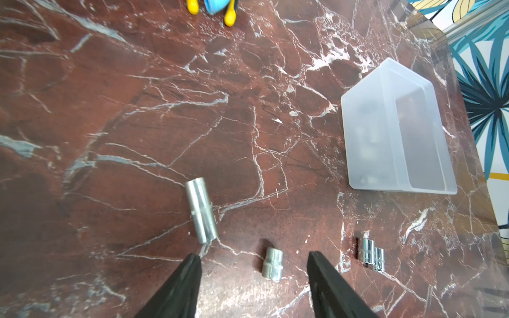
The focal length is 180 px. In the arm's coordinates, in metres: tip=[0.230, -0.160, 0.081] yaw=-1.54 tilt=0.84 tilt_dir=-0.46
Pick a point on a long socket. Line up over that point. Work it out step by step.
Long socket: at (200, 211)
Going straight down, the gripper lands at: (216, 238)
Offset right in the image ≈ -0.017 m
Offset up in the image ≈ 0.023 m
Image right, in the arm's axes = (cos(yaw), sin(yaw)) = (cos(-1.54), sin(-1.54)) = (0.031, -1.000)
Image up, in the arm's axes = (-sin(yaw), cos(yaw)) = (1.000, 0.031)
Move = offset right × image right + offset up × image up = -0.017 × (0.031, -1.000) + 0.023 × (1.000, 0.031) = (0.022, 0.018) m
Target = tip + move = (0.230, -0.160) + (0.022, 0.018) = (0.252, -0.142) m
Distance to move = √(0.022² + 0.018²) = 0.028 m
Lined up before the move (within 0.02 m)? 0.028 ≥ 0.02, so no
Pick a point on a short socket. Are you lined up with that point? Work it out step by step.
Short socket: at (272, 264)
Going straight down, the gripper lands at: (216, 238)
Offset right in the image ≈ 0.047 m
Offset up in the image ≈ -0.021 m
Image right, in the arm's axes = (cos(yaw), sin(yaw)) = (cos(-1.54), sin(-1.54)) = (0.031, -1.000)
Image up, in the arm's axes = (-sin(yaw), cos(yaw)) = (1.000, 0.031)
Move = offset right × image right + offset up × image up = 0.047 × (0.031, -1.000) + (-0.021) × (1.000, 0.031) = (-0.020, -0.048) m
Target = tip + move = (0.230, -0.160) + (-0.020, -0.048) = (0.210, -0.208) m
Distance to move = √((-0.020)² + (-0.048)²) = 0.052 m
Lined up (within 0.02 m)? 0.052 ≥ 0.02, so no
